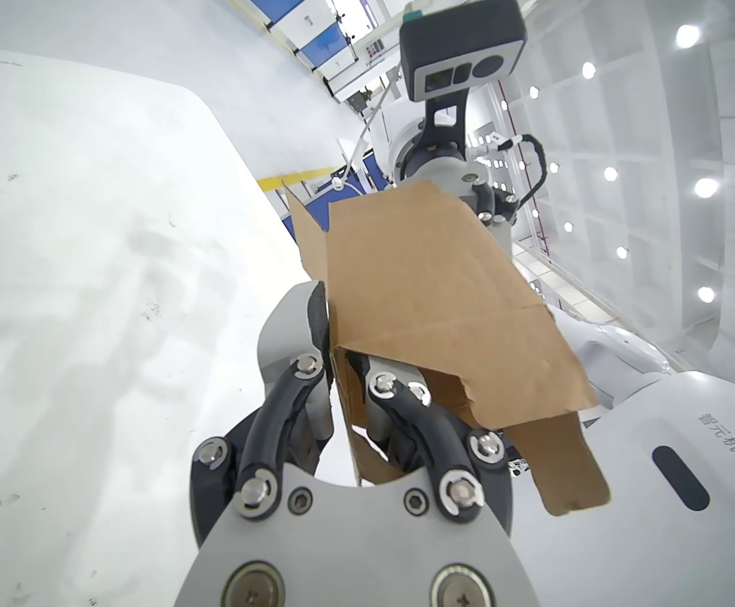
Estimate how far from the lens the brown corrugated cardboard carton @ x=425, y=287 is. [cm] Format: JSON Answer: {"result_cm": 11.7}
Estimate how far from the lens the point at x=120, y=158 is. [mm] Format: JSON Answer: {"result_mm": 324}
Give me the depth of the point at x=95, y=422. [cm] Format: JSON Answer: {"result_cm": 21.3}
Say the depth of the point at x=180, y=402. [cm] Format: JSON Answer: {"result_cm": 28.5}
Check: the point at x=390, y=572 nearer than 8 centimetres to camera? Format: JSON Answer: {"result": true}
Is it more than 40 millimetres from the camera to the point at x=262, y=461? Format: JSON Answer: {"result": true}
